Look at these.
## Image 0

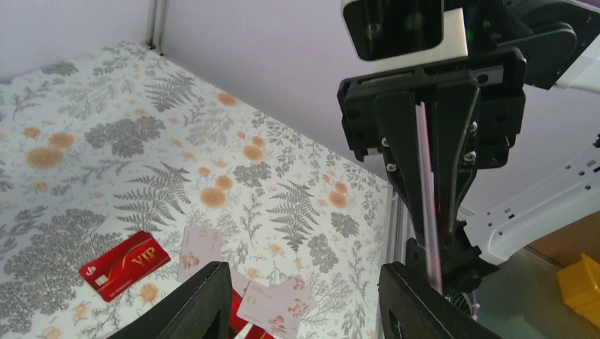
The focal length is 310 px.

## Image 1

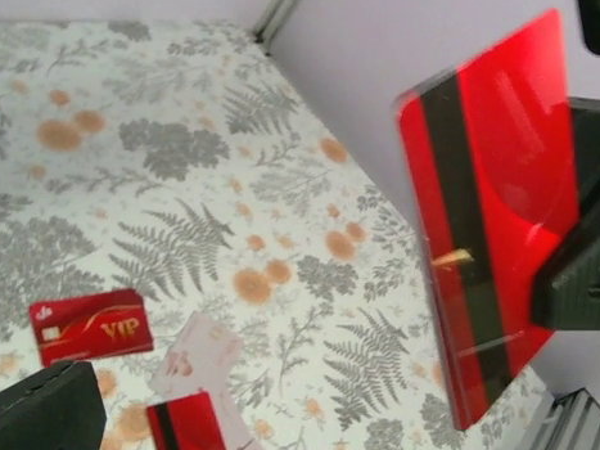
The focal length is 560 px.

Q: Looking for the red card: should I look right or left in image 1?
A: left
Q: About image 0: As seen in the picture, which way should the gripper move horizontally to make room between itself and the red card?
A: right
